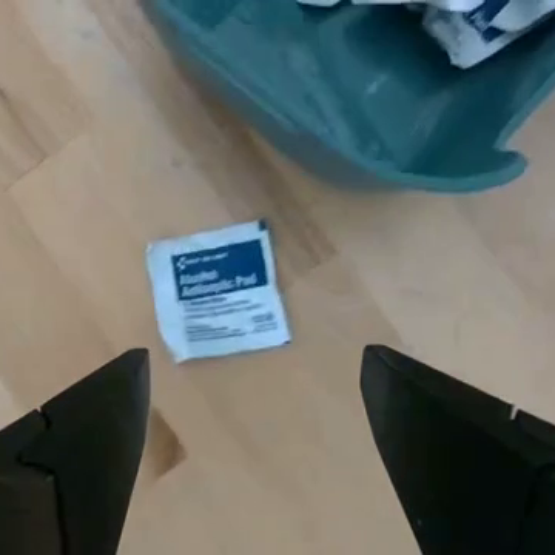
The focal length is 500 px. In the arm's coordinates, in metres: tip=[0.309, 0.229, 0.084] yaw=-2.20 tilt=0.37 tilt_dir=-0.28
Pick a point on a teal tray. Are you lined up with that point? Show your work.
Teal tray: at (387, 107)
Going straight down, the gripper lands at: (263, 327)
Gap right in the image ~ 0.047 m
Gap up in the image ~ 0.082 m
Image right, in the arm's axes = (cos(yaw), sin(yaw)) = (cos(-2.20), sin(-2.20)) = (-0.589, -0.808)
Image up, in the arm's axes = (-sin(yaw), cos(yaw)) = (0.808, -0.589)
Move = gap right * image right + gap up * image up = 0.047 * (-0.589, -0.808) + 0.082 * (0.808, -0.589) = (0.039, -0.086) m
Target = tip + move = (0.309, 0.229) + (0.039, -0.086) = (0.348, 0.143) m
Distance to move = sqrt(0.039**2 + (-0.086)**2) = 0.094 m
Lined up (within 0.02 m)? 0.094 >= 0.02, so no
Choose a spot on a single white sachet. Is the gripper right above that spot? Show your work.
Single white sachet: at (216, 290)
Going straight down, the gripper lands at: (263, 327)
Gap right in the image ~ -0.017 m
Gap up in the image ~ 0.013 m
Image right, in the arm's axes = (cos(yaw), sin(yaw)) = (cos(-2.20), sin(-2.20)) = (-0.589, -0.808)
Image up, in the arm's axes = (-sin(yaw), cos(yaw)) = (0.808, -0.589)
Move = gap right * image right + gap up * image up = -0.017 * (-0.589, -0.808) + 0.013 * (0.808, -0.589) = (0.021, 0.006) m
Target = tip + move = (0.309, 0.229) + (0.021, 0.006) = (0.330, 0.235) m
Distance to move = sqrt(0.021**2 + 0.006**2) = 0.022 m
Lined up (within 0.02 m)? 0.022 >= 0.02, so no
